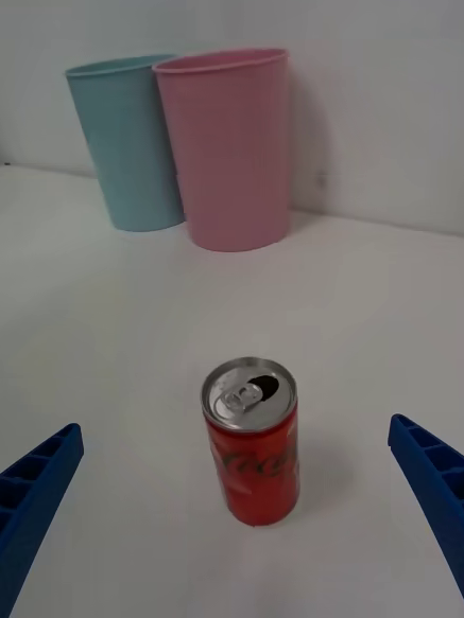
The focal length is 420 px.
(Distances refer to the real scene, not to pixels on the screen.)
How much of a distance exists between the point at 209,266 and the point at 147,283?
0.270 ft

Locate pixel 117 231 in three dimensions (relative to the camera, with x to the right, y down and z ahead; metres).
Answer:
(-0.181, -0.122, 0.660)

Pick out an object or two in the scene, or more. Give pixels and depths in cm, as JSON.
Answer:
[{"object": "aluminum can", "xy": [251, 440], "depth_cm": 20.9}]

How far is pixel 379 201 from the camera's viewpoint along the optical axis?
1.902 feet

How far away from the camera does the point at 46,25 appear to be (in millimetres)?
750

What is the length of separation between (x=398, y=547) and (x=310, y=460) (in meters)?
0.08

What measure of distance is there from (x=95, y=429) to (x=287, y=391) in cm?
19.2

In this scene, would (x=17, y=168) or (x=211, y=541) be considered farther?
(x=17, y=168)

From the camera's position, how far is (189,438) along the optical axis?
32.6 cm

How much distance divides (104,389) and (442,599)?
29.2cm

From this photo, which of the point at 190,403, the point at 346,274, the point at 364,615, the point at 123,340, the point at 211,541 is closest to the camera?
the point at 364,615

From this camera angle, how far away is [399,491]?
0.27 m

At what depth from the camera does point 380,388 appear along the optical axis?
34.7cm

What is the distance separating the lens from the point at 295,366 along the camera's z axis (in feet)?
1.24

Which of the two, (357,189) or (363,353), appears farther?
(357,189)

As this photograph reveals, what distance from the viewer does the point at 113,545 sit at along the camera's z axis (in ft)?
0.87

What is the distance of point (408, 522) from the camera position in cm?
25.7

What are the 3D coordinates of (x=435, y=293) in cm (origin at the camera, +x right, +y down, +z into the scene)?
(21.9, -1.7, 44.5)
